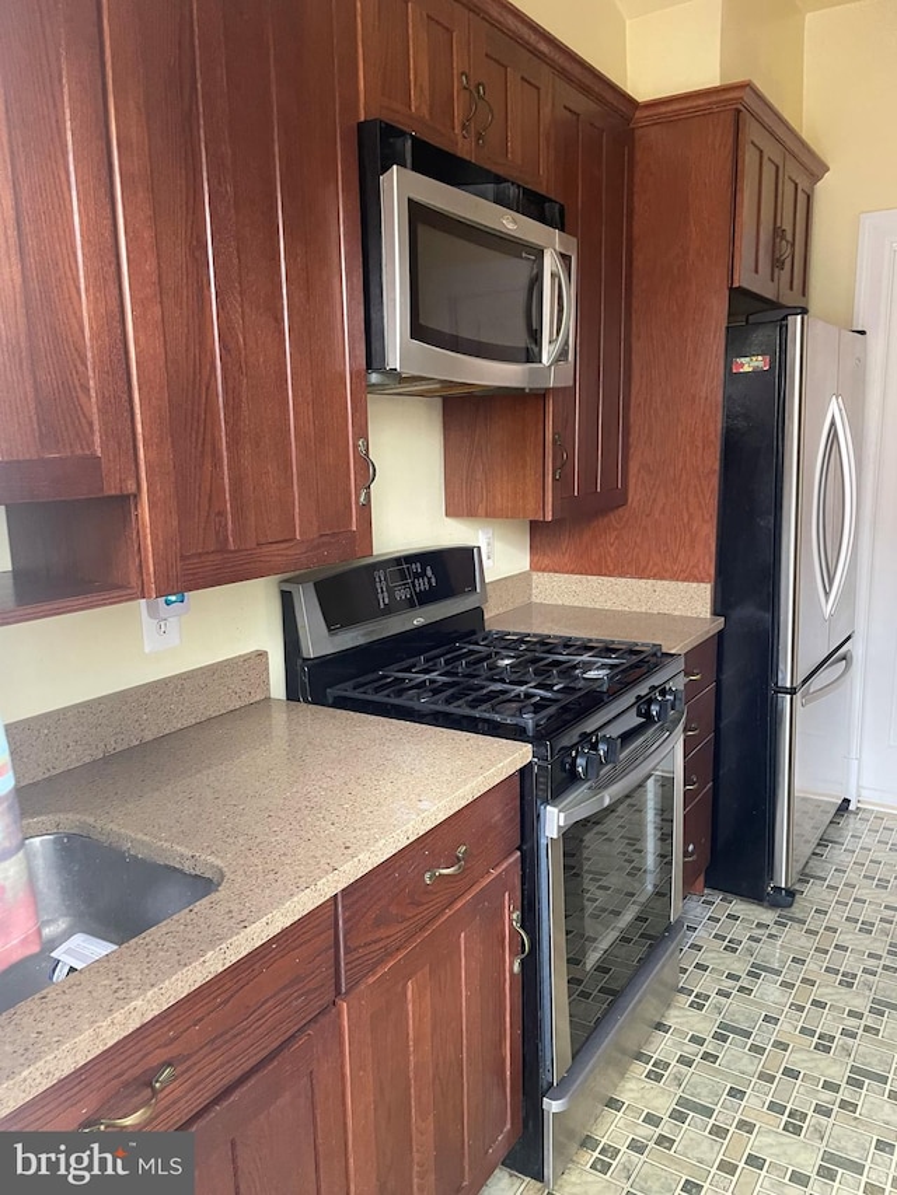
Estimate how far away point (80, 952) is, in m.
1.212
